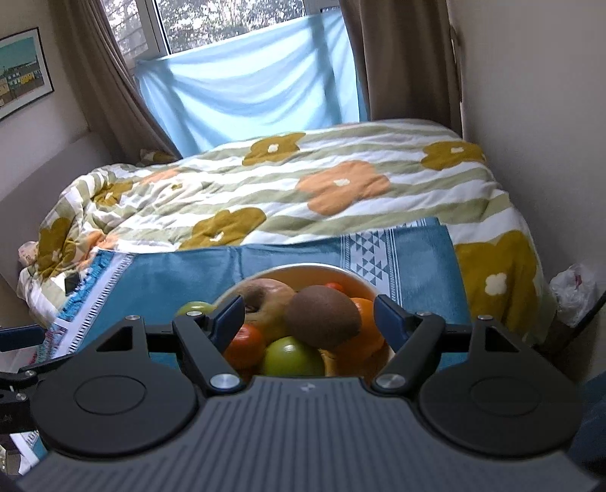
In camera coordinates, point [372, 209] has a depth of 74.9 centimetres.
In camera coordinates, point [338, 100] has a depth of 146.5 centimetres.
In camera coordinates, point [82, 144] has a depth of 129.7 centimetres.
In camera coordinates, point [344, 189] has a depth of 83.6 centimetres.
In camera coordinates, point [85, 122] has a depth of 137.4 centimetres.
